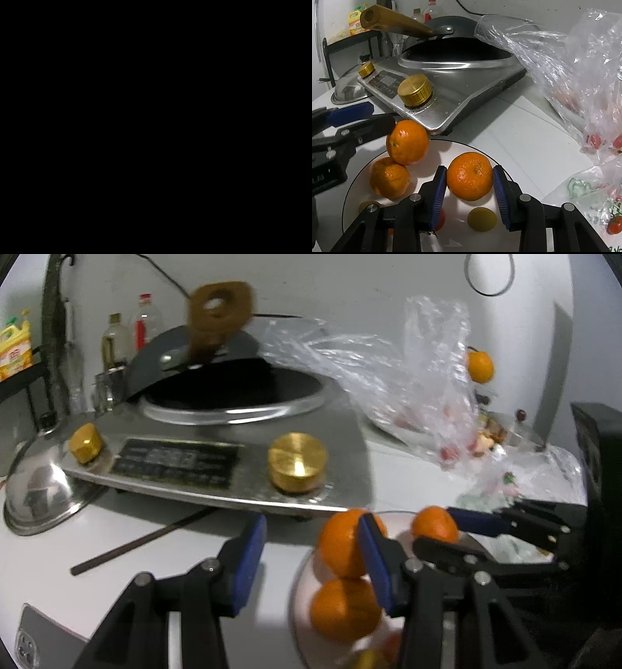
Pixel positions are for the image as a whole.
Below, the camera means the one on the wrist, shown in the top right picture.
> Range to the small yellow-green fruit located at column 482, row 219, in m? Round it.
Somewhere near 0.11 m.
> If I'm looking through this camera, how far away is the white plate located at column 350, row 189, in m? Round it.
Roughly 0.11 m from the viewpoint.
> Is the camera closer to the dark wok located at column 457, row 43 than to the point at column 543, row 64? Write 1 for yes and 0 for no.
0
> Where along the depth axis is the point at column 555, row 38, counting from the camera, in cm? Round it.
Estimated at 27 cm.
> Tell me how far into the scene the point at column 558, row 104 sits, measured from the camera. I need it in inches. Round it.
10 in.
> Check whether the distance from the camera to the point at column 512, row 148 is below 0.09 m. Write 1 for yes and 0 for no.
0
